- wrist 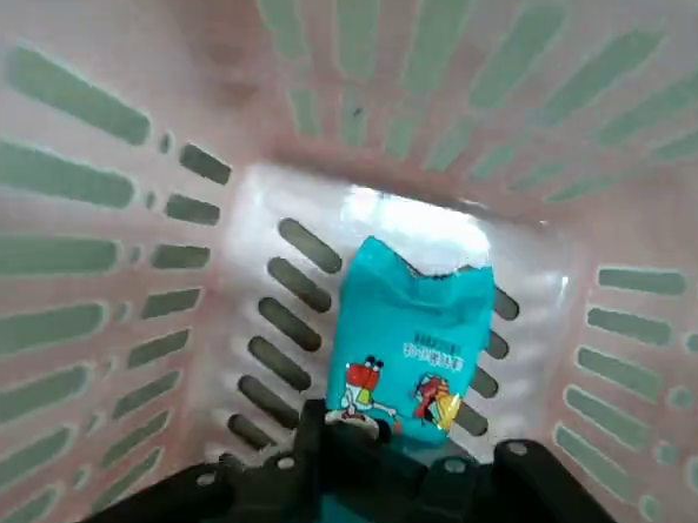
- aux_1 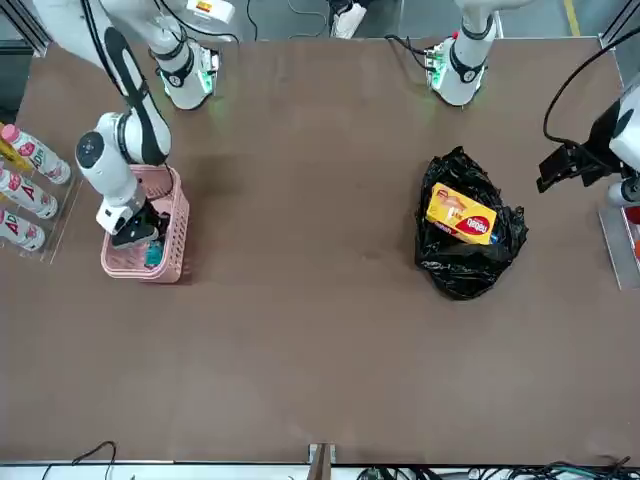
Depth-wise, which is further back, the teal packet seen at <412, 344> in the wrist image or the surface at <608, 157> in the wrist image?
the teal packet seen at <412, 344> in the wrist image
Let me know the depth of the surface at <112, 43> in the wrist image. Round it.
0.09 m
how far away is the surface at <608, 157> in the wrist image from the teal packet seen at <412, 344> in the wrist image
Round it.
0.08 m
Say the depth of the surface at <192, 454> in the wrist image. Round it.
0.20 m
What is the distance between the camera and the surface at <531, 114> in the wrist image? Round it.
0.11 m
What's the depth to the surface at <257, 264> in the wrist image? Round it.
0.20 m
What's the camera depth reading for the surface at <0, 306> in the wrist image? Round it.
0.09 m
